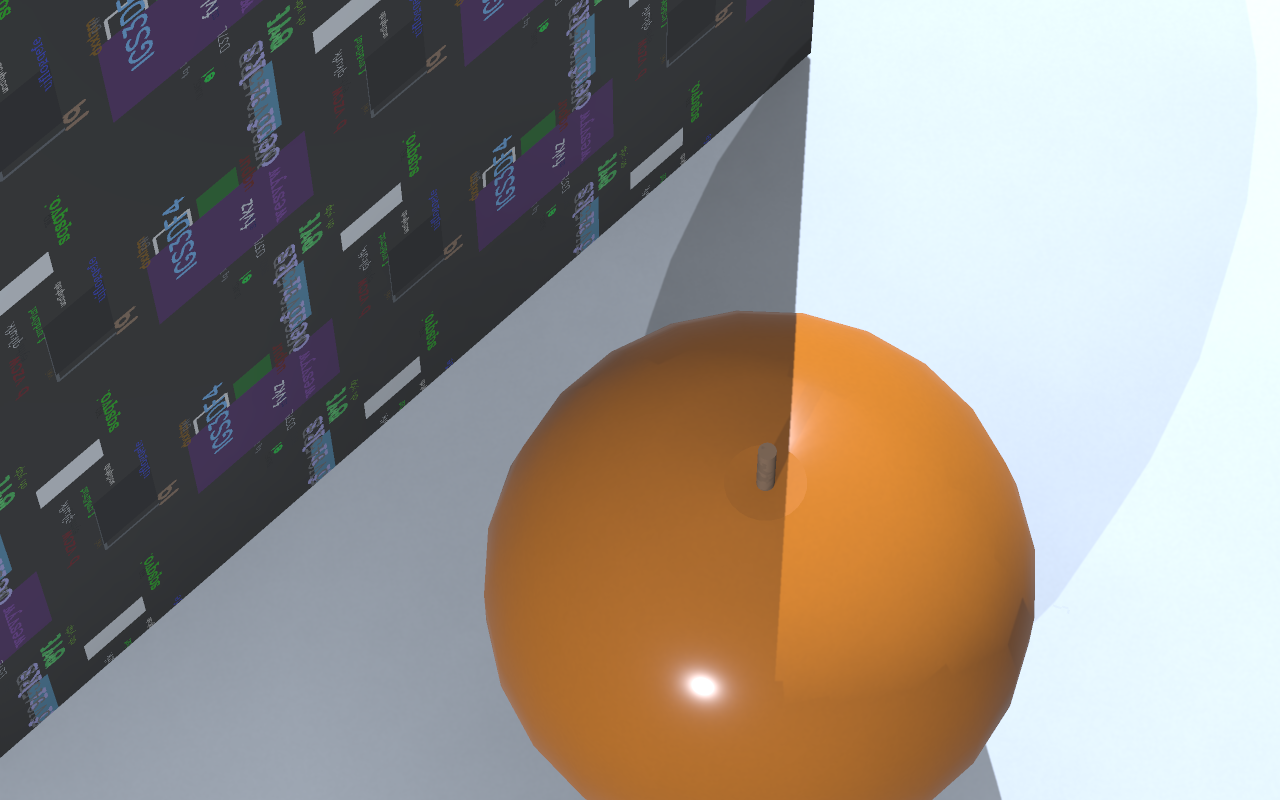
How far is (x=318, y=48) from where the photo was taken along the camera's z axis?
56.3 cm

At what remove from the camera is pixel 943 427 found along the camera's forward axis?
1.983ft

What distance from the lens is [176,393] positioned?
0.605 metres

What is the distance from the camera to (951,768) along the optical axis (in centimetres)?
60.9

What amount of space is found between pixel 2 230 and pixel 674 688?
116 mm

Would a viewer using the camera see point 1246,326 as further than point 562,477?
Yes

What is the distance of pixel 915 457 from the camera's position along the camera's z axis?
1.960 feet

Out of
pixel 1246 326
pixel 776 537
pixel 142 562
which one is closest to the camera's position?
pixel 776 537

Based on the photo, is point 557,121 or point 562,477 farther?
point 557,121

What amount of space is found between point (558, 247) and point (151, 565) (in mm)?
83

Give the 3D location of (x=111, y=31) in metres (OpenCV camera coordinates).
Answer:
(-0.062, -0.043, 0.518)

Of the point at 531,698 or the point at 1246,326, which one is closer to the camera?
the point at 531,698

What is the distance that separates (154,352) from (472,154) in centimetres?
6.1

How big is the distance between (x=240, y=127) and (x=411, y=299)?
0.287 ft

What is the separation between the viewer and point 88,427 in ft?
1.940

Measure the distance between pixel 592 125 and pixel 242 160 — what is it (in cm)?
9.4

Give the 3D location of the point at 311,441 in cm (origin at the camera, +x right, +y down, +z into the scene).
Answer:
(-4.9, 0.6, 65.5)

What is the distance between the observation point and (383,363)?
0.655 m

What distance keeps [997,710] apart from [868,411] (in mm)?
47

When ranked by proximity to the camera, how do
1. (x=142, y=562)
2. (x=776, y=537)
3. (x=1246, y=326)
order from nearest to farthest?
(x=776, y=537) → (x=142, y=562) → (x=1246, y=326)

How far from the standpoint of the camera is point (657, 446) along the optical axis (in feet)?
1.952

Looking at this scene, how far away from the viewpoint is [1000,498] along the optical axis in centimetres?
60.7

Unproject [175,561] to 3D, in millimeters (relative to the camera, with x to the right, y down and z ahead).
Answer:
(-68, 24, 648)
